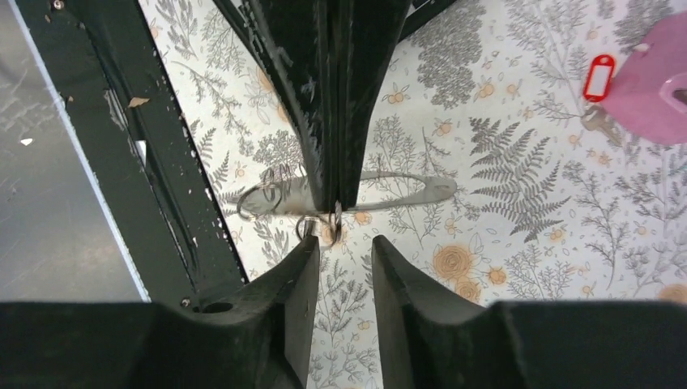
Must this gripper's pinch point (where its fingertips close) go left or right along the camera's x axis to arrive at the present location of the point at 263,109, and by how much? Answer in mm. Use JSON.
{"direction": "left", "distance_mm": 90}

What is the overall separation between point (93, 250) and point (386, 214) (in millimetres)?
352

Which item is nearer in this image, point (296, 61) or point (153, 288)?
point (296, 61)

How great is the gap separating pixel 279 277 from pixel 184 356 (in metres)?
0.064

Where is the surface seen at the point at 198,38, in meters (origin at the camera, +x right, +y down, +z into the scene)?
(-0.159, -0.171, 0.372)

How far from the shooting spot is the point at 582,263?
402 mm

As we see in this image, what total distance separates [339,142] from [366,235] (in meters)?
0.297

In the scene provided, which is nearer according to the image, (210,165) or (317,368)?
(210,165)

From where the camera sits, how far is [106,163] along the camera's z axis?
396 mm

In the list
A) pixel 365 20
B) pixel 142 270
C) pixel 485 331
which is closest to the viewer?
pixel 485 331

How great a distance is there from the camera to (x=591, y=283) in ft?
1.333

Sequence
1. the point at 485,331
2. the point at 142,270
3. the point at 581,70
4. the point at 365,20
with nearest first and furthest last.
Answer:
1. the point at 485,331
2. the point at 365,20
3. the point at 581,70
4. the point at 142,270

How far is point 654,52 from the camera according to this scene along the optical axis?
336mm

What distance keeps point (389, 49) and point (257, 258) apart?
0.355 m

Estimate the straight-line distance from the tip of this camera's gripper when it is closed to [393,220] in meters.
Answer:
0.257

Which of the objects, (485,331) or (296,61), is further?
(296,61)

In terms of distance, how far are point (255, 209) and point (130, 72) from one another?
0.202 metres

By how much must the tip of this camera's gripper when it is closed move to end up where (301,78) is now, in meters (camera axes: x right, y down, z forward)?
(-0.012, -0.052, -0.051)

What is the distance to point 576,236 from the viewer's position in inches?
15.64

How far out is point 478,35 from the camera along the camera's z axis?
0.364 m

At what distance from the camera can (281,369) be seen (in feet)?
0.189

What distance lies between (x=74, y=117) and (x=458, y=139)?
16.88 inches

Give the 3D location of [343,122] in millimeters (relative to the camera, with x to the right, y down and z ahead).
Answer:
(-1, -24, 110)

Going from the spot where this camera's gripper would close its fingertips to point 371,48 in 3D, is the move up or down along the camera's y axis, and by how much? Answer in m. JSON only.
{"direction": "up", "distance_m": 0.060}

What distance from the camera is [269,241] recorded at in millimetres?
409

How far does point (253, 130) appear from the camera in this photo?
0.387 meters

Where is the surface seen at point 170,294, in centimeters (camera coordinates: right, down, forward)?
(-21.3, 11.6, 42.0)
